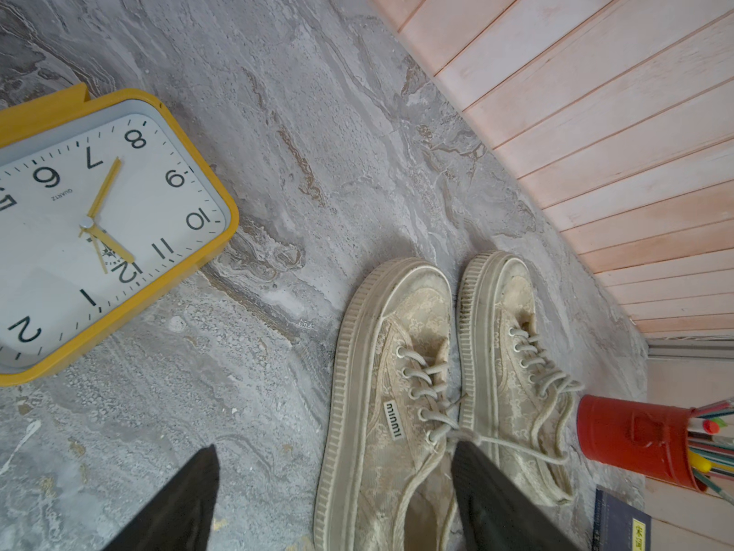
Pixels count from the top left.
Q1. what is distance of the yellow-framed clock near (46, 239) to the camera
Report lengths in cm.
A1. 14.3

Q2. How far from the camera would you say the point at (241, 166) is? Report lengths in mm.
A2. 240

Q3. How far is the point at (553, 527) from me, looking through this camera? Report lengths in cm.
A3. 6.6

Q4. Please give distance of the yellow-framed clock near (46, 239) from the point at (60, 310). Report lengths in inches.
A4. 1.4

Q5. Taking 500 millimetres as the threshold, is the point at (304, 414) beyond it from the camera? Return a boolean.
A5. False

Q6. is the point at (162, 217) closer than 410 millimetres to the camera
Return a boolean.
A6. True

